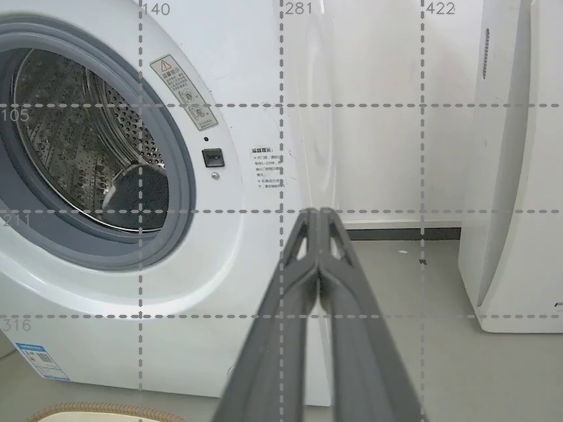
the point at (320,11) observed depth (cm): 61.5
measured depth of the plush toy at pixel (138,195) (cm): 59.7
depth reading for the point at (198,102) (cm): 34.7
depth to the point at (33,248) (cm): 53.2
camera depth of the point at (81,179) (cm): 74.7
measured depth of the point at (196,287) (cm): 49.2
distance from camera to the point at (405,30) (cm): 69.5
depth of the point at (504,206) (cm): 51.2
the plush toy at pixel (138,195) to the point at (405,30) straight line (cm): 66.8
